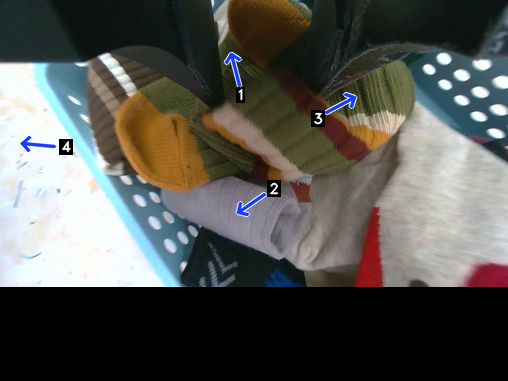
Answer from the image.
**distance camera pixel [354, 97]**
About 11.3 centimeters

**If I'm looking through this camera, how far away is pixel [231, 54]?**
About 15.2 centimeters

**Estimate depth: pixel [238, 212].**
About 11.4 centimeters

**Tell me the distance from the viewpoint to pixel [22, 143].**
About 23.4 centimeters

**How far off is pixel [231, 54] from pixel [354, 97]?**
About 7.6 centimeters

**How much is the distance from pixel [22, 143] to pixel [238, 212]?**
About 23.8 centimeters

